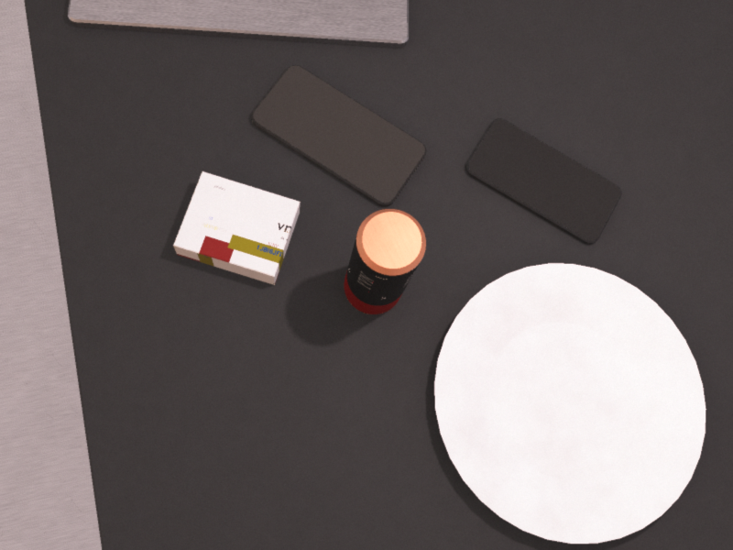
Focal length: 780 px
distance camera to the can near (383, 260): 57.7 cm.
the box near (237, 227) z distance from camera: 68.4 cm.
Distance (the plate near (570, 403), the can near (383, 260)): 24.1 cm.
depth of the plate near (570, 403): 69.4 cm.
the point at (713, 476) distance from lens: 69.3 cm.
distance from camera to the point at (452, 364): 68.1 cm.
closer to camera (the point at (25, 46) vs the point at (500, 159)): The point at (500, 159).
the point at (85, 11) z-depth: 74.6 cm.
